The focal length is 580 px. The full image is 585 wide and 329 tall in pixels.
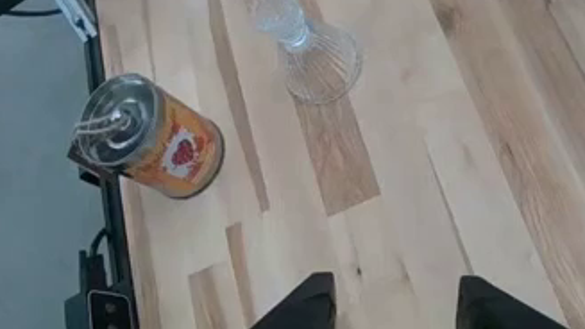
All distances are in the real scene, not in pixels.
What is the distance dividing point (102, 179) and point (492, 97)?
0.36 meters

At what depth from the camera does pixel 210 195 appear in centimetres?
50.2

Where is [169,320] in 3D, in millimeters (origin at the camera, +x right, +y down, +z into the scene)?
(-100, 129, 477)

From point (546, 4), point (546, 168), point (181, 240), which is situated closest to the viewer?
point (546, 168)

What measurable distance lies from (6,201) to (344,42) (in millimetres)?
1777

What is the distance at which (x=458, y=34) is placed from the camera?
1.470 feet

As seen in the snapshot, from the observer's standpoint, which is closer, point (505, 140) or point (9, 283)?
point (505, 140)

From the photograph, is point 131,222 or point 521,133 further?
point 131,222

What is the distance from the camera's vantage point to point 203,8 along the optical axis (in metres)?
0.58

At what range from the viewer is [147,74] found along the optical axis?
58.8 cm

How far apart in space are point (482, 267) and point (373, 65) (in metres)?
0.19

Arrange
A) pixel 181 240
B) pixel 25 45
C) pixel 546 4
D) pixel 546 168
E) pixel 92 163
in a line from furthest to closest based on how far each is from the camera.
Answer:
pixel 25 45, pixel 181 240, pixel 92 163, pixel 546 4, pixel 546 168

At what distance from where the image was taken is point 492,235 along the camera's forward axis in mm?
383

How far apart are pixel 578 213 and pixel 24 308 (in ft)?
5.76

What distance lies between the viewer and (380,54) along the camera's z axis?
0.47 meters

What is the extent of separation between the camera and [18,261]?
1.84 meters

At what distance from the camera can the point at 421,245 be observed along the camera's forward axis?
1.323ft

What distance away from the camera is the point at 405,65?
1.510ft

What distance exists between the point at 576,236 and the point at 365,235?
0.15 m

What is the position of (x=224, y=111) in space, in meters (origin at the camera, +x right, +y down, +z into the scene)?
(-0.059, -0.046, 0.527)

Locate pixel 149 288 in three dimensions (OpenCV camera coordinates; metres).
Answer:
(-0.120, 0.106, 0.498)

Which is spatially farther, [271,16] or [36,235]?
[36,235]

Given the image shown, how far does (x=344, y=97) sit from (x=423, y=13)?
0.305 feet
